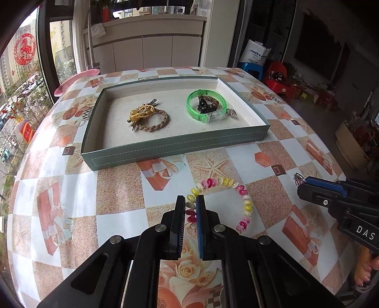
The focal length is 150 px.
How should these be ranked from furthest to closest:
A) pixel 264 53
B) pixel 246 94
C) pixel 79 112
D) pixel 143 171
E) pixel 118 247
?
pixel 264 53 > pixel 246 94 > pixel 79 112 > pixel 143 171 > pixel 118 247

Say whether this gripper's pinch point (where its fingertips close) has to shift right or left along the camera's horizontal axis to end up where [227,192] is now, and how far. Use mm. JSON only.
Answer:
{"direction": "right", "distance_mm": 47}

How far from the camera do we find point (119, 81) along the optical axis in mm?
362

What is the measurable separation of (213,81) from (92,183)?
0.35m

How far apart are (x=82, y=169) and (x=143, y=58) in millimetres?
1439

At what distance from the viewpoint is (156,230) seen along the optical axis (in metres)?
0.08

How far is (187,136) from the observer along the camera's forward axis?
0.18m

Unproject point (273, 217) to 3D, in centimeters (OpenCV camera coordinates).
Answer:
(10.6, 7.2, 15.7)

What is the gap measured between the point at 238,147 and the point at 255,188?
77 millimetres

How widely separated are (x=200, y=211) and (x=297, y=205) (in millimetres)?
171

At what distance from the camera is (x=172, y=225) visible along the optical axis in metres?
0.08

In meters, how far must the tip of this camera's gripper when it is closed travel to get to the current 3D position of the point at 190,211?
0.01

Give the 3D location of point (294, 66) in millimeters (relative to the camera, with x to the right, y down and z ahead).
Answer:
(1905, -1771, 1740)

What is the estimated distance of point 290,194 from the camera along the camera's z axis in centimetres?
18.0

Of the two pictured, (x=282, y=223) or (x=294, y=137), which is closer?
(x=282, y=223)

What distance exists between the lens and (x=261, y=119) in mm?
236

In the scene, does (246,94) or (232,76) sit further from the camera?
(232,76)

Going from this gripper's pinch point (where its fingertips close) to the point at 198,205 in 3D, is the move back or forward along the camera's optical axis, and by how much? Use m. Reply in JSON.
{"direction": "back", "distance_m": 0.025}

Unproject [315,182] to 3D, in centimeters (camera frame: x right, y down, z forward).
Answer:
(14.5, 2.4, 12.3)

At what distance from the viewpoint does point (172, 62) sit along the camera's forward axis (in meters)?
1.25

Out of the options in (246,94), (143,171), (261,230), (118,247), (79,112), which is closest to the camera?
(118,247)

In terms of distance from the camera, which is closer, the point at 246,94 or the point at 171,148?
the point at 171,148

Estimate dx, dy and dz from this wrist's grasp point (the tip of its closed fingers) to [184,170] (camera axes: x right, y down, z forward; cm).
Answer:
(-0.9, -2.3, 5.9)

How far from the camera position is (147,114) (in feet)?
0.74

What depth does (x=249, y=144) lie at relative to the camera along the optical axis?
0.23 meters

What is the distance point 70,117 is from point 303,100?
3.21m

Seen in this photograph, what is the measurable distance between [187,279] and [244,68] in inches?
70.84
